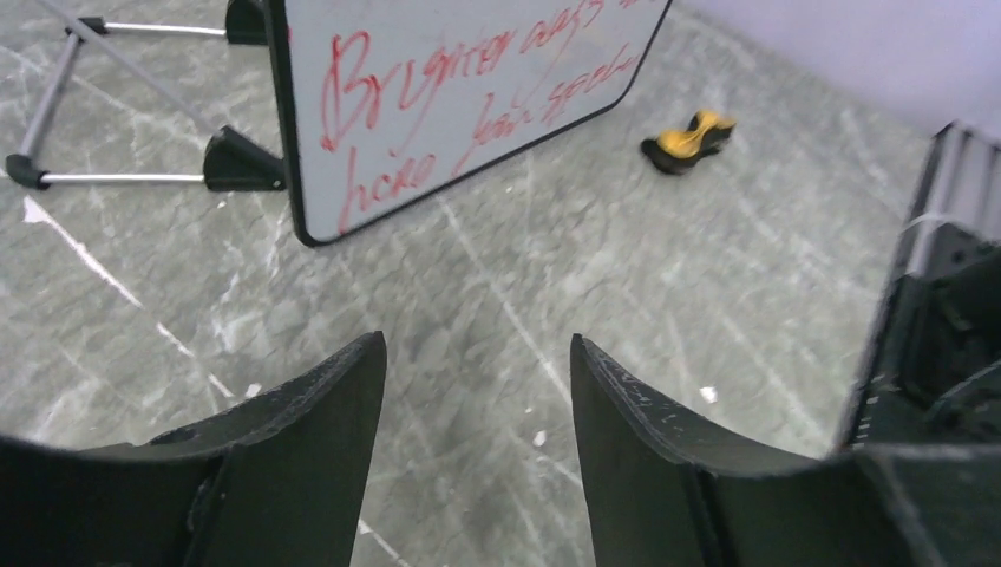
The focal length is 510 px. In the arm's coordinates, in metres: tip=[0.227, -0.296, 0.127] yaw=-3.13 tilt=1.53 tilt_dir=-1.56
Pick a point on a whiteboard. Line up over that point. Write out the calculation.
Whiteboard: at (425, 85)
Spot straight below the gripper: (441, 467)
Gap right in the image ≈ -0.029 m
Gap up in the image ≈ 0.153 m
Image right, in the arm's axes = (cos(yaw), sin(yaw)) = (cos(-3.13), sin(-3.13)) = (-1.000, -0.012)
Image up, in the arm's axes = (-sin(yaw), cos(yaw)) = (0.012, -1.000)
Move = gap right × image right + gap up × image up = -0.029 × (-1.000, -0.012) + 0.153 × (0.012, -1.000) = (0.031, -0.153) m
New position = tip + move = (0.227, -0.296) + (0.031, -0.153) = (0.258, -0.449) m
Length of the move = √(0.031² + (-0.153)²) = 0.156 m
Lined up to begin with (within 0.02 m)? 0.156 ≥ 0.02, so no
